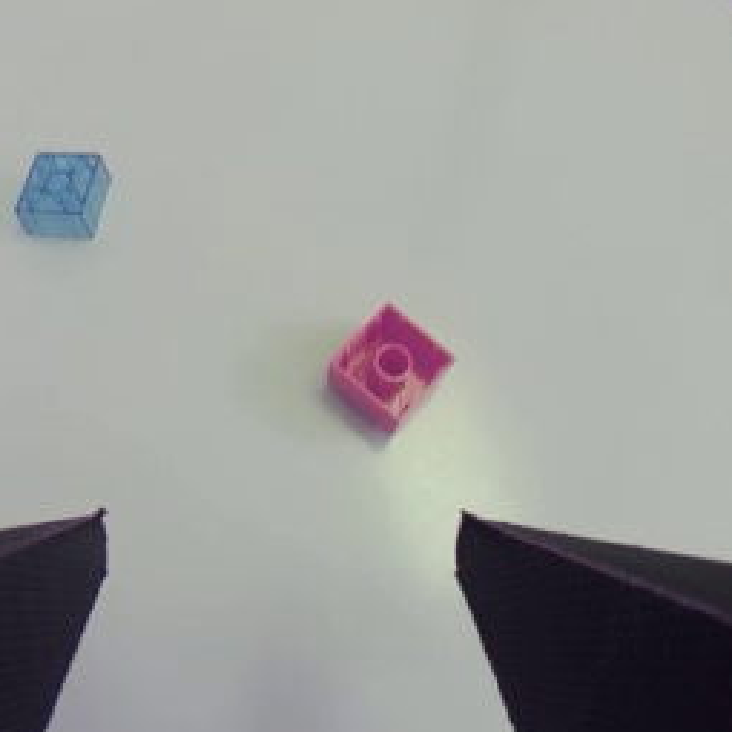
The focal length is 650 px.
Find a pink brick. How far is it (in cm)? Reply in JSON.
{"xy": [388, 366], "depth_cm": 23.3}
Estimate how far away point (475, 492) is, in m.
0.228
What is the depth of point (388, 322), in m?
0.230
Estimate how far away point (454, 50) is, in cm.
30.2
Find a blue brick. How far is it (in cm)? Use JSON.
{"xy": [70, 176], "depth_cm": 25.3}
